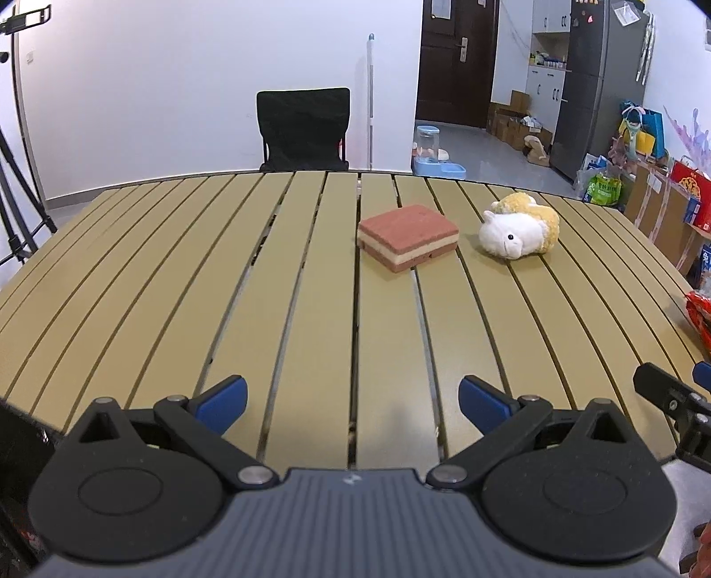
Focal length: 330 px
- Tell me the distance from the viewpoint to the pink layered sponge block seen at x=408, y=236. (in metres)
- ~0.339 m.
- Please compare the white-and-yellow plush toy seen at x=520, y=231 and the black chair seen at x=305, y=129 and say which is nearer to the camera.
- The white-and-yellow plush toy.
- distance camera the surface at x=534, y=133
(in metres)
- ~2.732 m.
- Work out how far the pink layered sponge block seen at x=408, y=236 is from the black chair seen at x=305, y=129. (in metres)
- ~1.008 m.
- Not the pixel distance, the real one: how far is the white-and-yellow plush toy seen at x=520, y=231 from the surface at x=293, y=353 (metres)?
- ~0.281 m.
